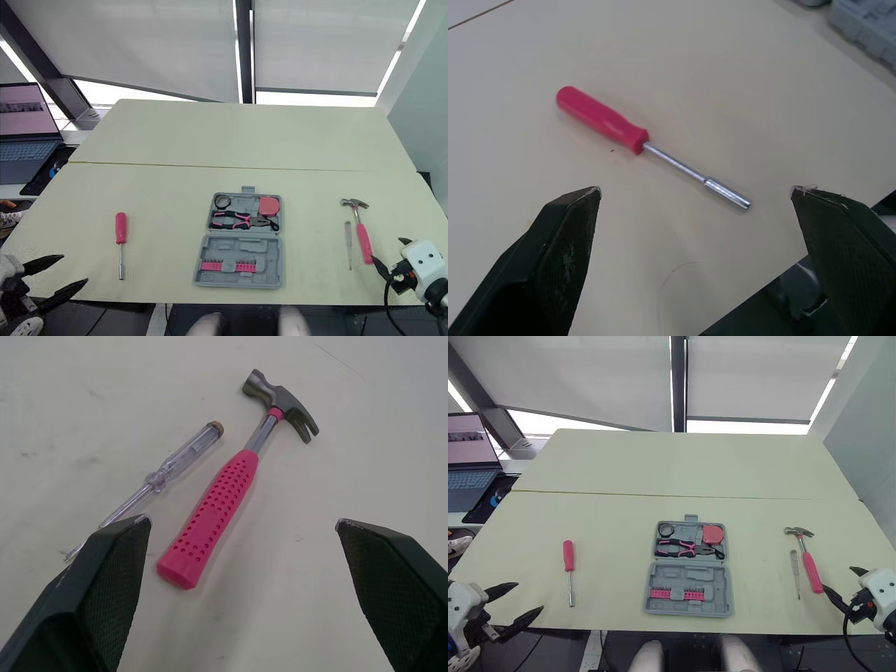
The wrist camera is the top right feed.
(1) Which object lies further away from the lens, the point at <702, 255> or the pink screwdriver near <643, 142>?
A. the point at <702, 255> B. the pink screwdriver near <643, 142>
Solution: B.
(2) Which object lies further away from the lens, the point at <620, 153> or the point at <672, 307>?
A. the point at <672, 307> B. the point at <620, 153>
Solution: B.
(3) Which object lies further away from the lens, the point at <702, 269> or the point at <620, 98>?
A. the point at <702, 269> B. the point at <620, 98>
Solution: B.
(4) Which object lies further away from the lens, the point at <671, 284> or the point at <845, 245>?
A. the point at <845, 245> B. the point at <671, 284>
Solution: B.
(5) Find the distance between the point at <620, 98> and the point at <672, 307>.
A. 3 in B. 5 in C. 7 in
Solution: C.
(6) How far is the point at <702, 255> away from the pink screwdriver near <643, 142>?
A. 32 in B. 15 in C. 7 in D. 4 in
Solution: D.
